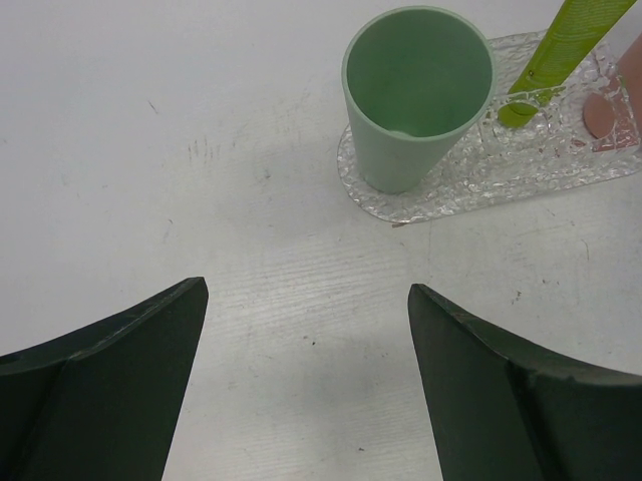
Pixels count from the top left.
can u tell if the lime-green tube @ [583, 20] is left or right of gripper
To bring the tool in line with the lime-green tube @ [583, 20], nudge it right.
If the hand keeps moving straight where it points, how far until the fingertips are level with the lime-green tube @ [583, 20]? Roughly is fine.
Looking down the gripper's axis, the fingertips are behind the lime-green tube @ [583, 20] by 0.17 m.
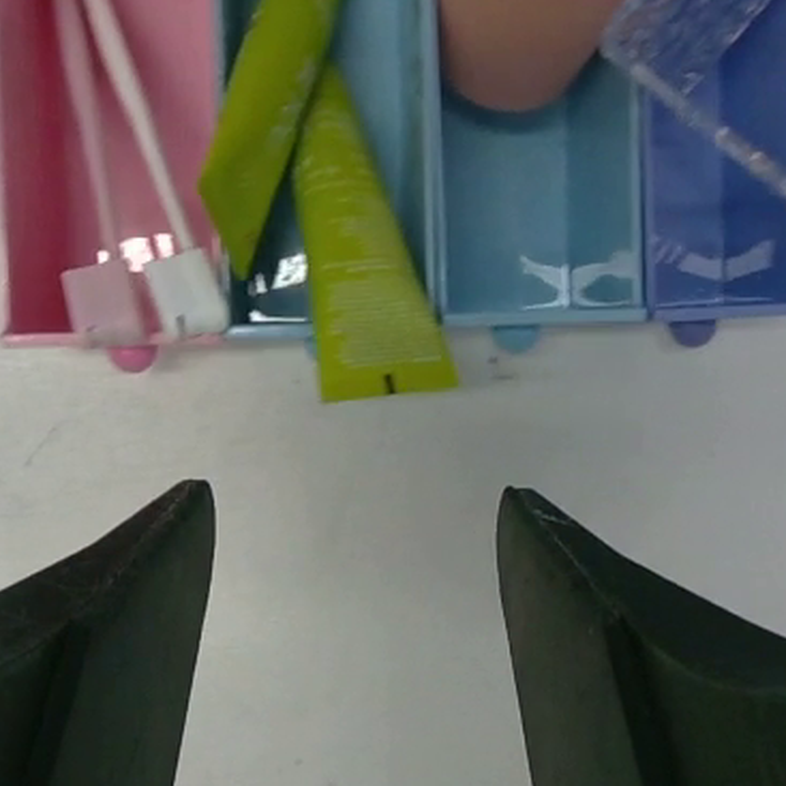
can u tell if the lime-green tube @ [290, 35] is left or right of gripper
To bring the tool in line with the lime-green tube @ [290, 35], nudge it left.
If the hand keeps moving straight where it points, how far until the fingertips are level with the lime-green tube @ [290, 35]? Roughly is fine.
Looking down the gripper's axis, the fingertips are behind the lime-green tube @ [290, 35] by 0.21 m.
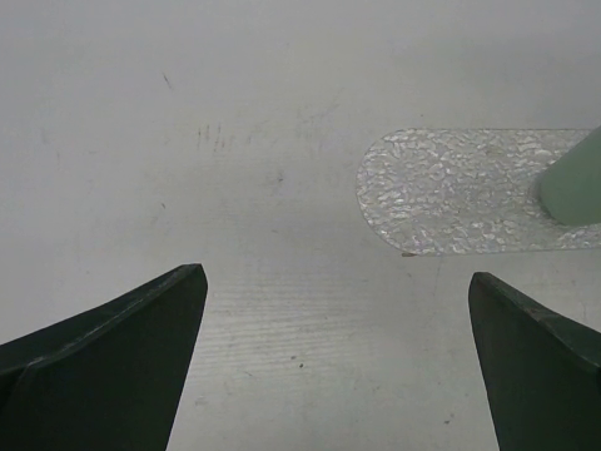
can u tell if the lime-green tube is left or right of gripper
To bring the tool in line with the lime-green tube, nudge it right.
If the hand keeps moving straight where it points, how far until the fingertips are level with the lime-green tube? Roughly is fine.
Looking down the gripper's axis, the fingertips are behind the lime-green tube by 0.18 m.
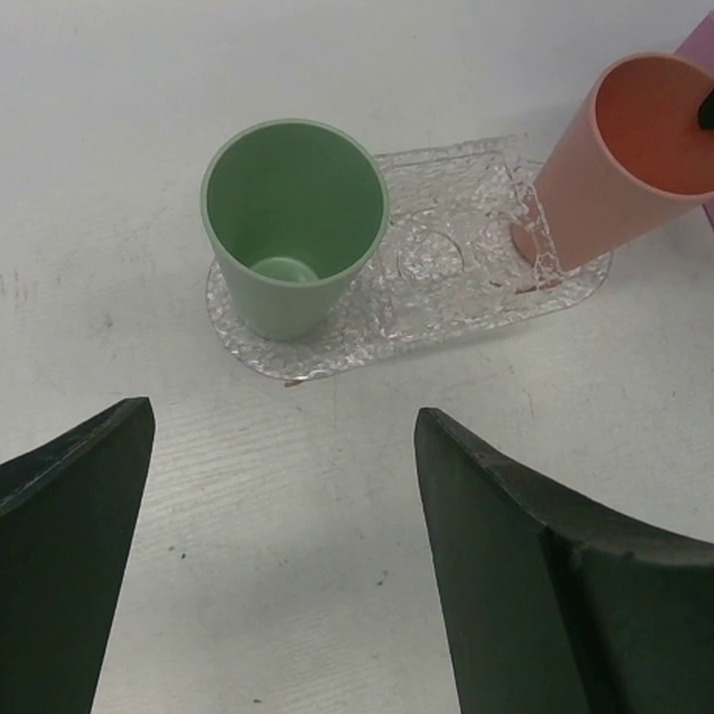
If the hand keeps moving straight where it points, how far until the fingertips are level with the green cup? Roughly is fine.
Looking down the gripper's axis, the fingertips are behind the green cup by 0.20 m.
